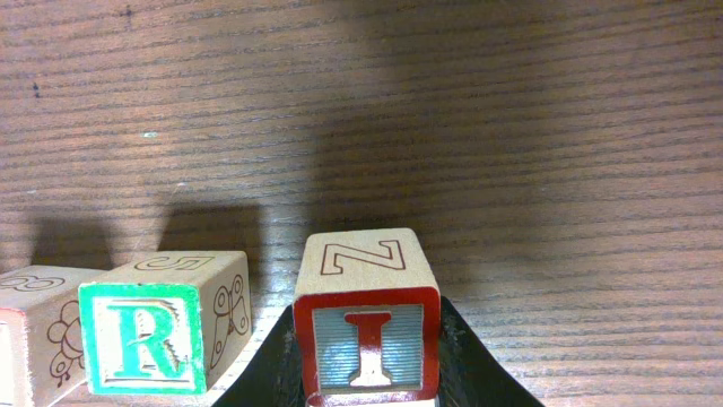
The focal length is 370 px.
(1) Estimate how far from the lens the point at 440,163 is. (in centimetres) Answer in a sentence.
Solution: Relative to the camera, the point at 440,163 sits at a depth of 10.5 cm.
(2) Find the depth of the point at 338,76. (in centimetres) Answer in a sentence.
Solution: The depth at the point at 338,76 is 10.4 cm.
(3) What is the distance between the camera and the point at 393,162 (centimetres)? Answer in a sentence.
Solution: The depth at the point at 393,162 is 10.6 cm.
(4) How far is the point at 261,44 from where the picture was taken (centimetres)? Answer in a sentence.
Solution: From where the picture was taken, the point at 261,44 is about 10.5 cm away.
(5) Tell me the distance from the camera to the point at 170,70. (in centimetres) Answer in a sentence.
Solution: The range from the camera to the point at 170,70 is 10.8 cm.
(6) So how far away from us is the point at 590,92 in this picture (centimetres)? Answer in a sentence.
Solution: The distance from the camera to the point at 590,92 is 10.0 cm.
